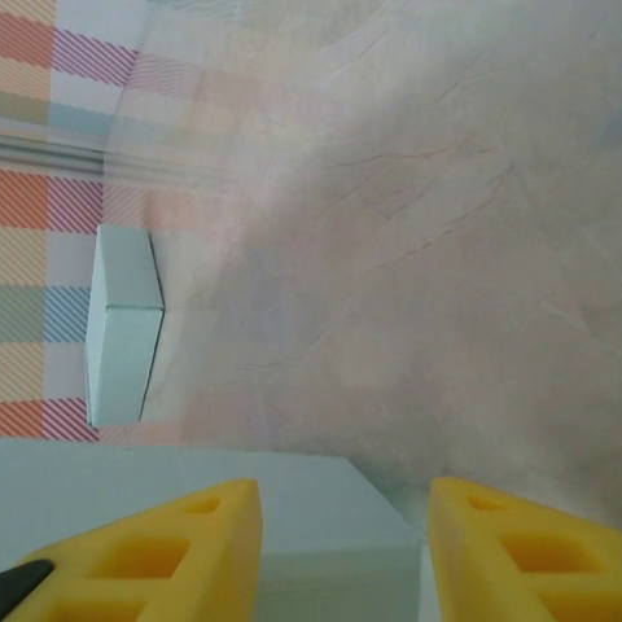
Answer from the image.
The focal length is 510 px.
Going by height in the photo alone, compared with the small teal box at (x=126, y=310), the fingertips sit lower.
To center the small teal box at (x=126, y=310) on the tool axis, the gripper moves 15.8 cm left and 9.2 cm down.
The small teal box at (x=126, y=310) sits 32.6 cm from the gripper's fingertips.
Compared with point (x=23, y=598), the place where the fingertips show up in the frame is higher.
